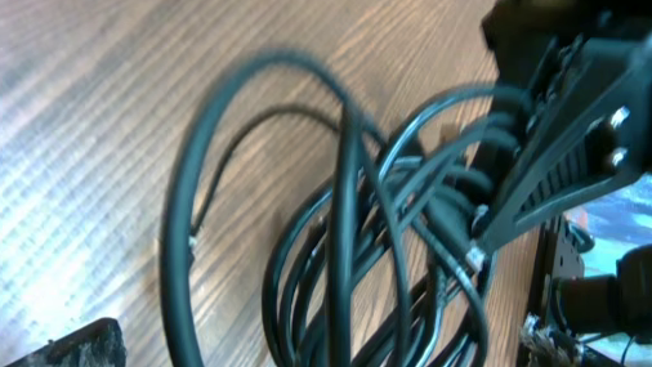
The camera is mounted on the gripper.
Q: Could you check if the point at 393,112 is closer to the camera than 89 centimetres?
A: Yes
